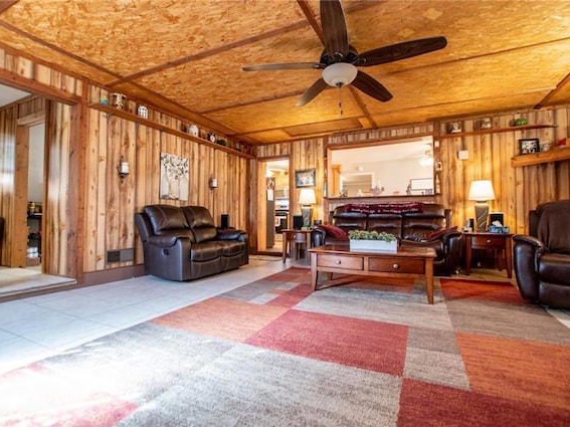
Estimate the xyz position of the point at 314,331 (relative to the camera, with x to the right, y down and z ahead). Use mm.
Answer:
(211, 839, 1937)

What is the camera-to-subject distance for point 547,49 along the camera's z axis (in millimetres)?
2823

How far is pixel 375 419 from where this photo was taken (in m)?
1.06

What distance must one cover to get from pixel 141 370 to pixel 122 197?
10.0 ft

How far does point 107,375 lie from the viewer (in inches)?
55.9

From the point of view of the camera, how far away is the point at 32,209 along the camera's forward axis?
4986 mm

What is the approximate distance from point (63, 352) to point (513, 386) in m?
2.45

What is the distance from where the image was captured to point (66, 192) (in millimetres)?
3554

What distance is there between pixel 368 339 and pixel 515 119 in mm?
4894

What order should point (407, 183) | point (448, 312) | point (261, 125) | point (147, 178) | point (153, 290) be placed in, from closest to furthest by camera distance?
1. point (448, 312)
2. point (153, 290)
3. point (147, 178)
4. point (261, 125)
5. point (407, 183)

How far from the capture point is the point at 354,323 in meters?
2.08

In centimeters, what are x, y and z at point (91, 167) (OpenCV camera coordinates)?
(-246, -59, 356)

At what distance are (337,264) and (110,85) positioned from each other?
374 cm

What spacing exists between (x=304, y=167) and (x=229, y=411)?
5361mm

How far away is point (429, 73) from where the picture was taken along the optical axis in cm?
332

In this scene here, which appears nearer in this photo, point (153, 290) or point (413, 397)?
point (413, 397)

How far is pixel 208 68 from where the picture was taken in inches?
129

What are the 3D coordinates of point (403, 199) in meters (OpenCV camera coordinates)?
(2.25, -0.27, 5.09)

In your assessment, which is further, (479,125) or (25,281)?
(479,125)

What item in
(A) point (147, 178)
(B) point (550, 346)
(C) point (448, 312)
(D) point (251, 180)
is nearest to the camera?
(B) point (550, 346)

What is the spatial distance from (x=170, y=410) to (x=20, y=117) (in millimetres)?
5401

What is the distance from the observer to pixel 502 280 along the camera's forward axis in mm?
3500

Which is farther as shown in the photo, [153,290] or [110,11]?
[153,290]
